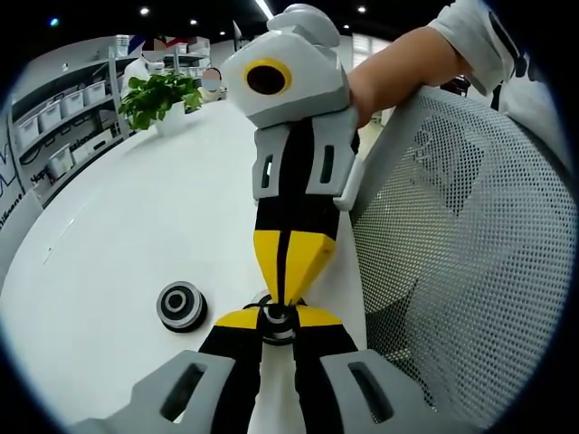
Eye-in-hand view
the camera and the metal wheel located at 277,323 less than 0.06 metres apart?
no
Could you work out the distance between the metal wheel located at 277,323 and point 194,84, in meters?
Around 0.837 metres, point to point.
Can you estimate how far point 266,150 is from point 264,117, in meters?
That's roughly 0.026 metres.
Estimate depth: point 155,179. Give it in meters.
I'd estimate 0.322 metres.
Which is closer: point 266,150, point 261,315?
It's point 261,315.
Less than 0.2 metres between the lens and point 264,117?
yes
